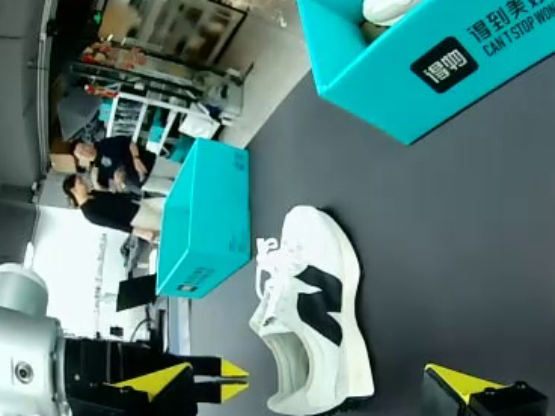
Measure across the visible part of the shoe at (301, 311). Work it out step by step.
True size ≈ 12.5 cm
Edge pixels: (254, 317), (353, 306)
Size in pixels = sqrt((353 - 254)^2 + (317 - 306)^2) = 100 px
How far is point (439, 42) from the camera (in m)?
0.22
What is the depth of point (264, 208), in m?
0.66
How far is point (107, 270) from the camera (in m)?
3.88
